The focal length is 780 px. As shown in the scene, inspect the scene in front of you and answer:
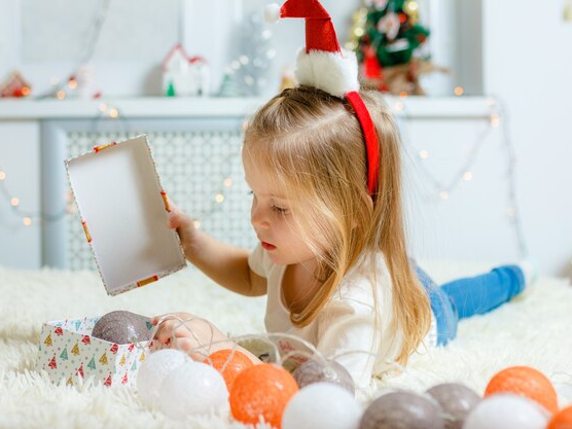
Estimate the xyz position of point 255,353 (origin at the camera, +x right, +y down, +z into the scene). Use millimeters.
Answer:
(-46, 209, 1177)

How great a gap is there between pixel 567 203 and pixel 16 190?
160 cm

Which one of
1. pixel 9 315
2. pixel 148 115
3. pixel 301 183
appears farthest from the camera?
pixel 148 115

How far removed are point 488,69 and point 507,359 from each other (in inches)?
53.7

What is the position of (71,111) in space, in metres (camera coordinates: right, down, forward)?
(-0.60, -0.29, 2.19)

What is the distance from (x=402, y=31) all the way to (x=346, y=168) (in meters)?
1.34

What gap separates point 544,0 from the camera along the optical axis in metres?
2.29

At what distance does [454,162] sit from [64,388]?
1.63 metres

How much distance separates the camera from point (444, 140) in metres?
2.28

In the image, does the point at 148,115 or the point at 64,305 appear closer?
the point at 64,305

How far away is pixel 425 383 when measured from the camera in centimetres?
96

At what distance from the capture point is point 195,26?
92.6 inches

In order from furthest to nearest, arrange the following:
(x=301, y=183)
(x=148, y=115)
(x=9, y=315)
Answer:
(x=148, y=115), (x=9, y=315), (x=301, y=183)

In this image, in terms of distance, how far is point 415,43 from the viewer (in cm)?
228

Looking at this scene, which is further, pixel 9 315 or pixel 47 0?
pixel 47 0

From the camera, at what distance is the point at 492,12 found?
2.28m

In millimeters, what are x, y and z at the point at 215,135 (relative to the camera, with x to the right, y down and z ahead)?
(-203, -228, 2248)

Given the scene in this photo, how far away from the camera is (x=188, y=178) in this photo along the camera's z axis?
225 centimetres

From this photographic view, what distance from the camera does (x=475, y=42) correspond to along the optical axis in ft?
7.79

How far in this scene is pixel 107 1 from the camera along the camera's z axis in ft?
7.65

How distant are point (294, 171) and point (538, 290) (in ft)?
3.01

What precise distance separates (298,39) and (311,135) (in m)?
1.39

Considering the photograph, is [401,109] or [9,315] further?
[401,109]
